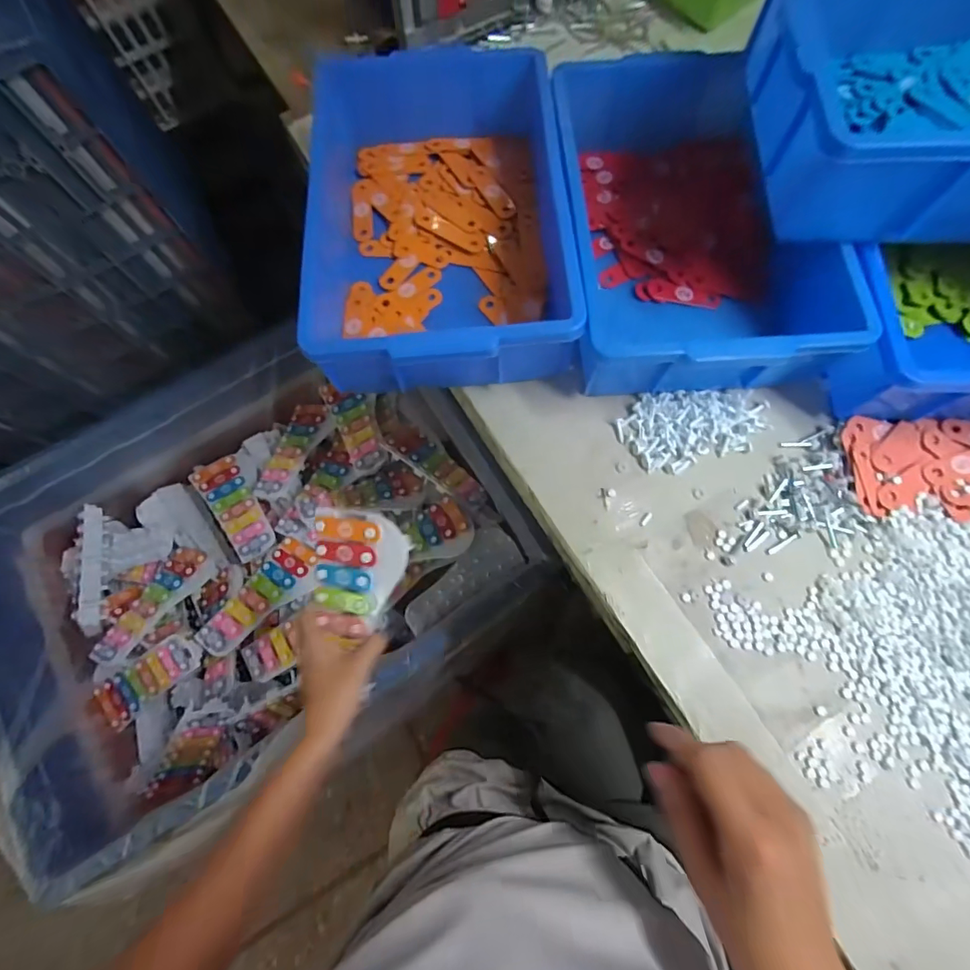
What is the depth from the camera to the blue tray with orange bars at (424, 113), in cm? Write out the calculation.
Opposite edges: (441, 47), (441, 386)
Physical size parallel to the image plane ≈ 34.7 cm
Size in the image = 386 - 47 = 339 px
Focal length ≈ 460 px
Distance = focal length * physical size / size in the image = 460 * 34.7 / 339 = 47.1 cm
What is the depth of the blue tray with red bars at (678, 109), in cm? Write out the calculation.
Opposite edges: (722, 53), (722, 388)
Physical size parallel to the image plane ≈ 33.8 cm
Size in the image = 388 - 53 = 335 px
Distance = focal length * physical size / size in the image = 460 * 33.8 / 335 = 46.4 cm
